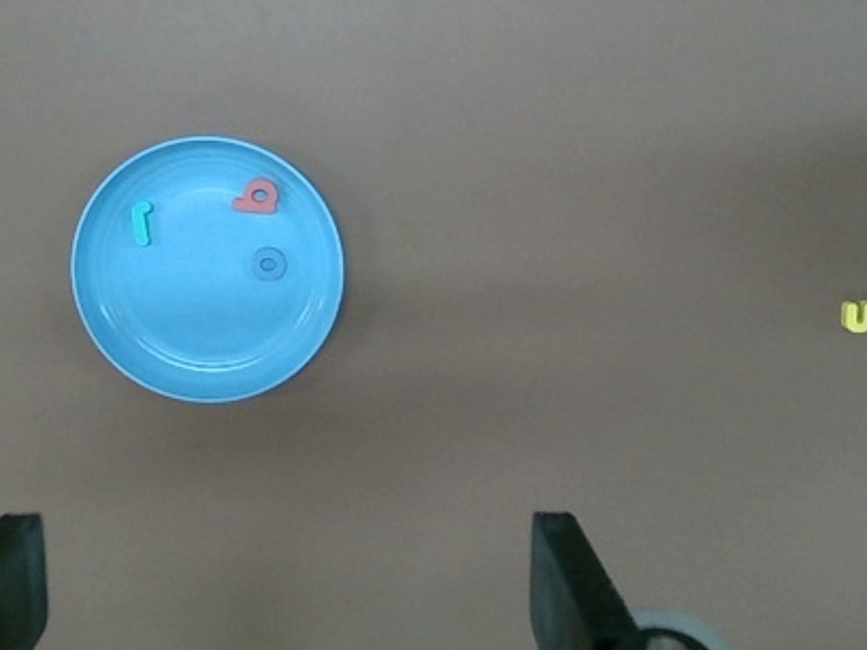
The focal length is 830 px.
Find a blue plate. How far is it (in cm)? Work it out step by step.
Pixel: (205, 250)
Endpoints: (71, 269), (341, 269)
Size in the image = 341 - 71 = 270 px
Actual size ≈ 19.8 cm
Distance = focal length × actual size / size in the image = 830 × 19.8 / 270 = 60.9 cm
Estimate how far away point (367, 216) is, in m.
0.625
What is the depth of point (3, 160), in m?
0.610
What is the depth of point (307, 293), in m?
0.622
